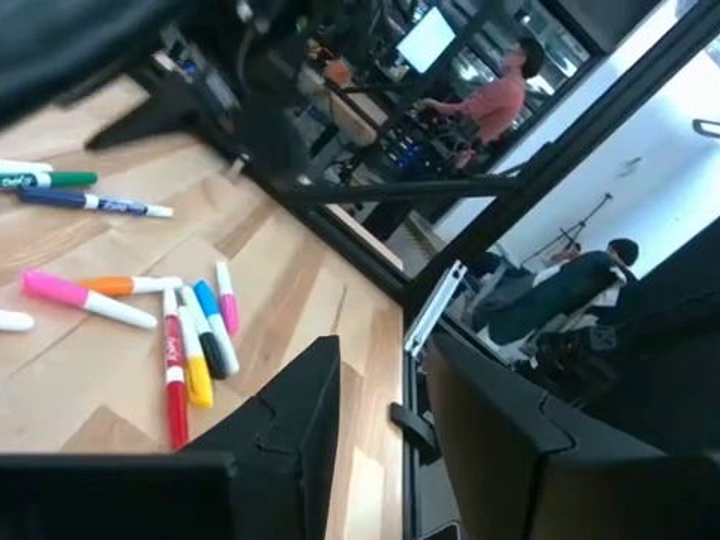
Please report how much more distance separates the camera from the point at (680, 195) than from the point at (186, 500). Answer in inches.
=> 150.8 inches.
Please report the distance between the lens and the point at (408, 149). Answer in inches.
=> 105.5 inches.
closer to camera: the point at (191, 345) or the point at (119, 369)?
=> The point at (119, 369).
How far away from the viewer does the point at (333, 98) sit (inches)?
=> 74.2 inches.
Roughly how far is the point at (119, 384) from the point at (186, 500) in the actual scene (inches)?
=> 11.3 inches.
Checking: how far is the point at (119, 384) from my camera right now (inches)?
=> 11.2 inches.
